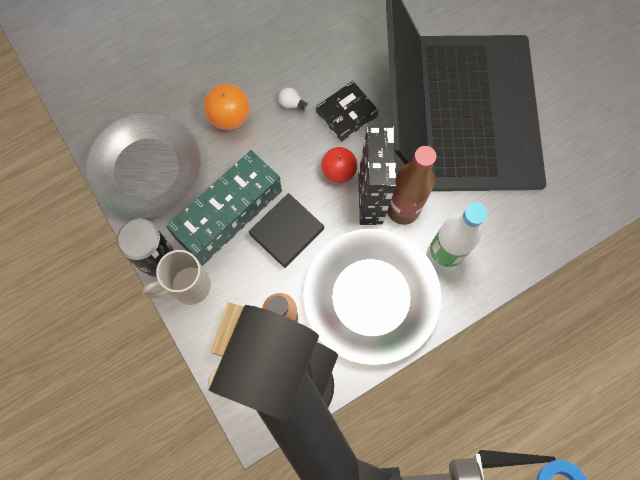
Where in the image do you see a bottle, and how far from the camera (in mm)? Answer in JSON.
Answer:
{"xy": [456, 238], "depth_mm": 942}

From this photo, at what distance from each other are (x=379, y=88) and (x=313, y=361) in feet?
1.930

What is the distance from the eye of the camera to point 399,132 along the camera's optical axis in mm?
973

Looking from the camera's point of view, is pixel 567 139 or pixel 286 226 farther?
pixel 567 139

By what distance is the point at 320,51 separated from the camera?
1.210 metres

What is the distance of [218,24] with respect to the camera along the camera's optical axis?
4.015 feet

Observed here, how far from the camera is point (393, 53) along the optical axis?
3.289 ft

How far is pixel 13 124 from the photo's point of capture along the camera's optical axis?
1.902 m

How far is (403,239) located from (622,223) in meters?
0.391

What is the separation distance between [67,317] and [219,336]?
889 mm

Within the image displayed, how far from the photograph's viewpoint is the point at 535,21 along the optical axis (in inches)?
48.54

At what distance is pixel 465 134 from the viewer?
3.778ft

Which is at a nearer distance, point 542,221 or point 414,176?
point 414,176

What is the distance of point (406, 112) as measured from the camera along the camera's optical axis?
3.374ft

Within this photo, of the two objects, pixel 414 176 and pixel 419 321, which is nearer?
pixel 414 176

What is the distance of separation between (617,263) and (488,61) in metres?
0.897

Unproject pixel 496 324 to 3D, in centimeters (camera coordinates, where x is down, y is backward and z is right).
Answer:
(23.1, -175.3, 48.3)

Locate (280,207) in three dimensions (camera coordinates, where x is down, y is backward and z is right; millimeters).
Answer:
(-56, -1098, -68)
